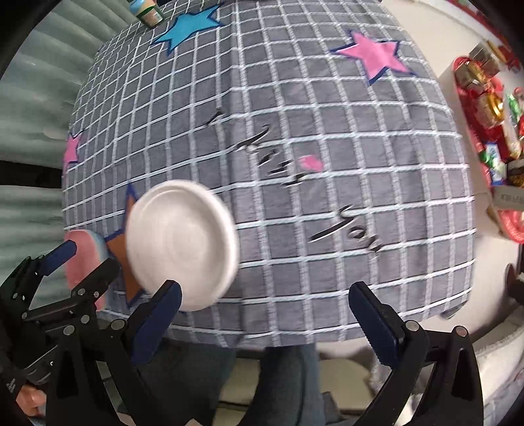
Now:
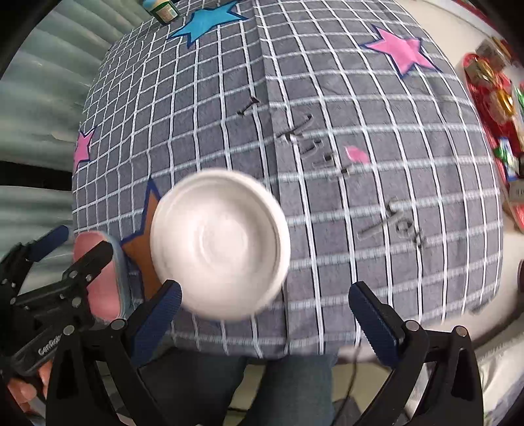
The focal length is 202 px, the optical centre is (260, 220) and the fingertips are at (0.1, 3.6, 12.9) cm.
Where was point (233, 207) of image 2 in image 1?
[195, 213]
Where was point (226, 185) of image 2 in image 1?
[187, 194]
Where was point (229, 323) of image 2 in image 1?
[195, 315]
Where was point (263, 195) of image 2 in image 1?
[215, 205]
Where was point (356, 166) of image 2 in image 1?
[312, 174]
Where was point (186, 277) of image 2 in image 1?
[158, 273]
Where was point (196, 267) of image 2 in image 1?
[165, 264]
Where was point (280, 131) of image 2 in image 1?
[239, 141]
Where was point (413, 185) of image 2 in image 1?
[371, 193]
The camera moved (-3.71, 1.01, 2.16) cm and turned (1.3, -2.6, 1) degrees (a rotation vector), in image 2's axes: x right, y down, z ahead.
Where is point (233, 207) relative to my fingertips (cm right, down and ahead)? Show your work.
Match in image 1: (195, 213)
Lens distortion: small
With the camera's turn undone = (195, 213) rotated by (-1.3, 2.6, -1) degrees = (205, 219)
Shift in x = 205 - 233 = -28 px
Pixels from centre = 205 - 260 = -55 px
Depth = (focal length · move right - pixels from centre · move ahead) / shift = (202 · (-3.71) - (-55) · 2.16) / (-28) = (-749.42 - (-118.8)) / (-28) = -630.62 / (-28) = 22.5 cm
Right of the camera = (x - centre x) · depth / focal length = (233 - 260) · 22.5 / 202 = -3.0 cm
Down from the camera = (y - centre y) · depth / focal length = (207 - 220) · 22.5 / 202 = -1.4 cm
From the fingertips = (right, down, depth) - fingertips = (-3.0, -1.4, 22.5) - (0.1, 3.6, 12.9) = (-3.1, -5.0, 9.6) cm
Is that point where the fingertips would close? no
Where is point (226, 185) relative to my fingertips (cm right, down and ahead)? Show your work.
Match in image 1: (187, 194)
Lens distortion: too large to triangulate
Depth by eye ≈ 20.8 cm
Right of the camera = (x - centre x) · depth / focal length = (226 - 260) · 20.8 / 202 = -3.5 cm
Down from the camera = (y - centre y) · depth / focal length = (185 - 220) · 20.8 / 202 = -3.6 cm
From the fingertips = (right, down, depth) - fingertips = (-3.5, -3.6, 20.8) - (0.1, 3.6, 12.9) = (-3.6, -7.2, 7.9) cm
Is that point where the fingertips would close? no
